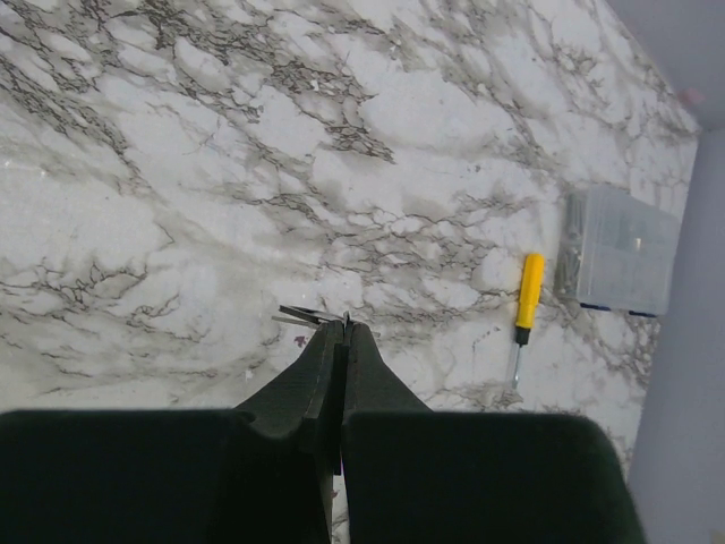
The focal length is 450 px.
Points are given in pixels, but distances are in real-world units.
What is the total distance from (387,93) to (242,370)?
254 millimetres

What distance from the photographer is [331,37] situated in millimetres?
343

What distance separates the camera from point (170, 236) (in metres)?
0.288

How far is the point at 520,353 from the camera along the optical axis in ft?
1.599

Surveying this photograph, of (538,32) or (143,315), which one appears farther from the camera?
(538,32)

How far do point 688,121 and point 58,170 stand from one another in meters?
0.840

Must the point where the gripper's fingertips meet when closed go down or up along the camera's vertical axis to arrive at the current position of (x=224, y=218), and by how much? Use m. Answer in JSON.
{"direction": "up", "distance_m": 0.060}

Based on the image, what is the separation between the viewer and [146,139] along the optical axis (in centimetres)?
27.7

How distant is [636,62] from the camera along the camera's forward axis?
598 mm

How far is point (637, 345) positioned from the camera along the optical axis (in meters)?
0.645

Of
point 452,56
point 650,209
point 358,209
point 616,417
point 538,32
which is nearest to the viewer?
point 358,209

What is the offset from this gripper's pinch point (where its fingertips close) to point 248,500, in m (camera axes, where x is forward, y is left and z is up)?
(-0.102, 0.006, -0.005)

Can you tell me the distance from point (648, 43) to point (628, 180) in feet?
0.628

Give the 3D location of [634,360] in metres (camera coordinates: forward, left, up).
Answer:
(0.645, -0.394, -0.122)

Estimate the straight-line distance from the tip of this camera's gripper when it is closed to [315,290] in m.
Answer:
0.203

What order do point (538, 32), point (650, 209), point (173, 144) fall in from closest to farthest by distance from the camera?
point (173, 144) < point (538, 32) < point (650, 209)

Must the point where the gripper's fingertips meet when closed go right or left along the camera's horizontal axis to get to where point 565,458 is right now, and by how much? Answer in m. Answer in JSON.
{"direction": "right", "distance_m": 0.021}

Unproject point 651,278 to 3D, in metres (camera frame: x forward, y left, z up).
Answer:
(0.571, -0.371, -0.001)

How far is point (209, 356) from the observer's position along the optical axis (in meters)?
0.306

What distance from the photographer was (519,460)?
32mm

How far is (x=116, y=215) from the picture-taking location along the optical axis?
0.270 meters

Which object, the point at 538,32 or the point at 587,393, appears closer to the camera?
the point at 538,32

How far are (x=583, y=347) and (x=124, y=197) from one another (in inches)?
21.19

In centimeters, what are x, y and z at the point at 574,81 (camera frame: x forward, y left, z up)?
(52.3, -24.8, 23.3)

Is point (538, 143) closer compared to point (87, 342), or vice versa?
point (87, 342)

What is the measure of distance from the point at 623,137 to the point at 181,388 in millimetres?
613

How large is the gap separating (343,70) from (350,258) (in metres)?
0.150
